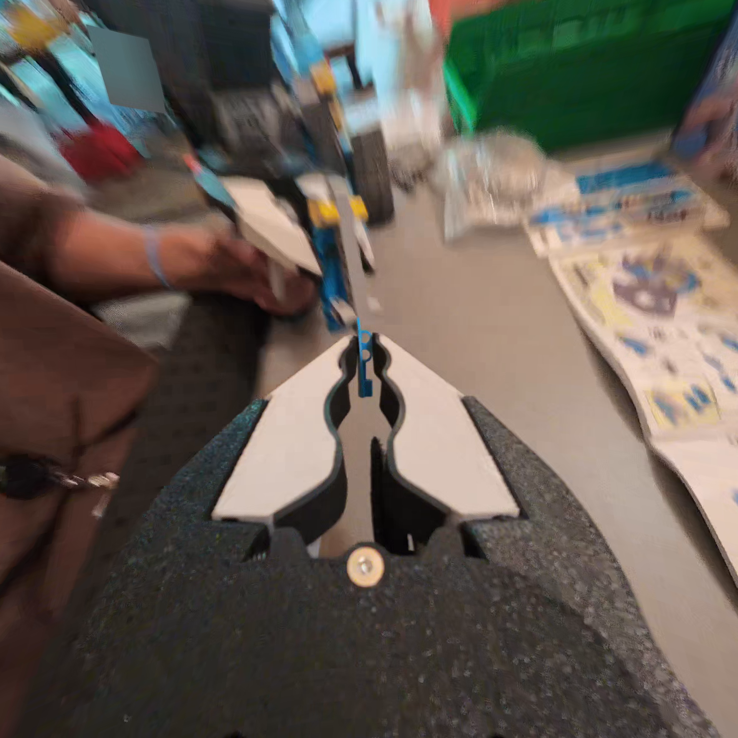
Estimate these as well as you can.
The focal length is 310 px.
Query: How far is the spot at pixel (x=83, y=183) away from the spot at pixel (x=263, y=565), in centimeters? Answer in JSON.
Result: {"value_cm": 372.6}
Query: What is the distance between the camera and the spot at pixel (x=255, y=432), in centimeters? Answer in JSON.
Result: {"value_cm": 8.3}
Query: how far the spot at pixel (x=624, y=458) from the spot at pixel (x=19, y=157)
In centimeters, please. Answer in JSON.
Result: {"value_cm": 269.6}
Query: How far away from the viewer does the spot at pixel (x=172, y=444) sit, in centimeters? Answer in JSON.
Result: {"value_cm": 24.8}
